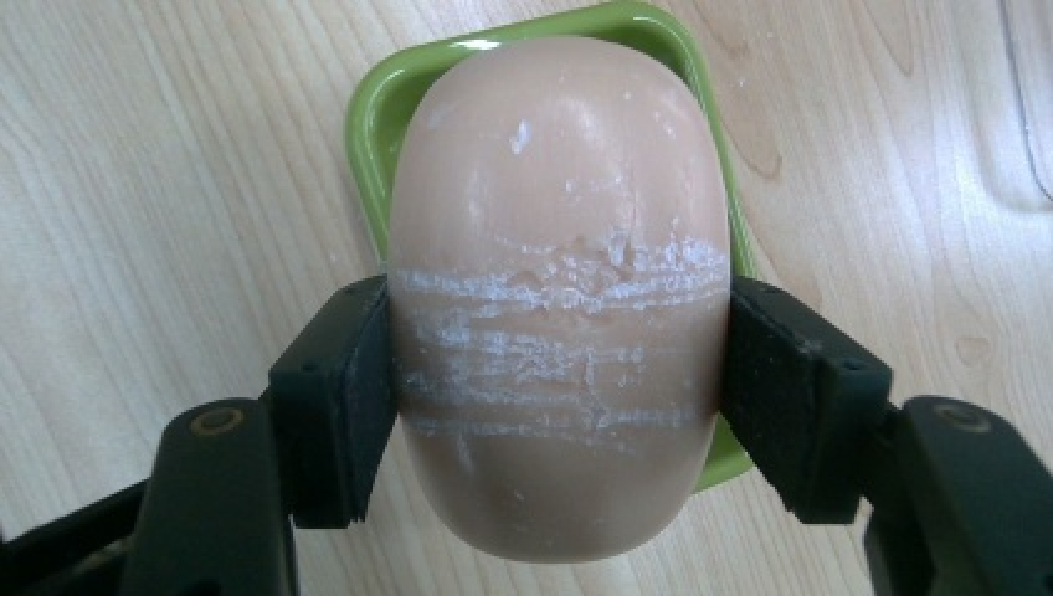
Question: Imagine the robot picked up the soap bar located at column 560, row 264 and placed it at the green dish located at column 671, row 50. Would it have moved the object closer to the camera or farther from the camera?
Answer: farther

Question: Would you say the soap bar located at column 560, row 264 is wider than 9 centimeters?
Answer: nope

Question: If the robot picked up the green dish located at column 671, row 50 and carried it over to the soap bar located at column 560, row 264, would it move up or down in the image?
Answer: down

